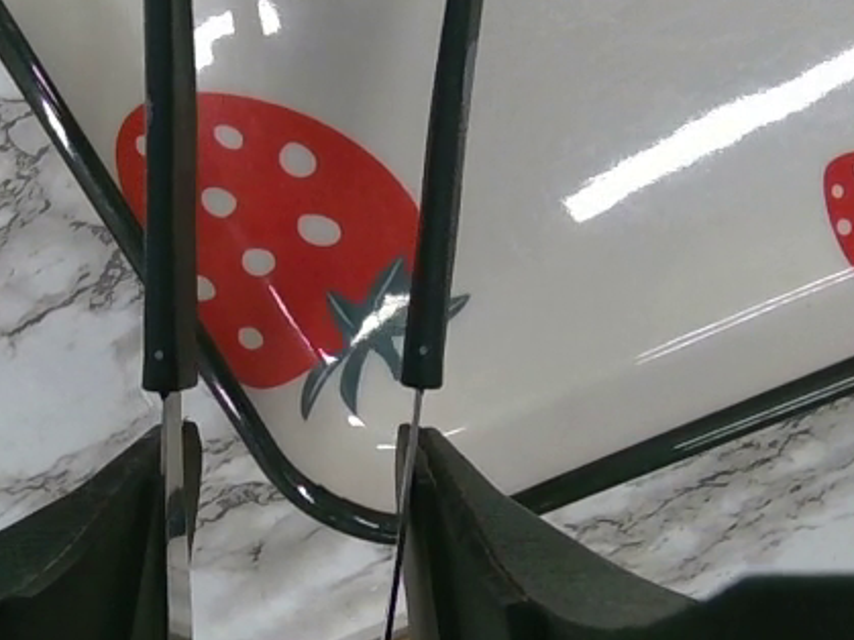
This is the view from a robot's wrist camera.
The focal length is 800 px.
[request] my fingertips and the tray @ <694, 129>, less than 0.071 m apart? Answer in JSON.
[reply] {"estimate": false}
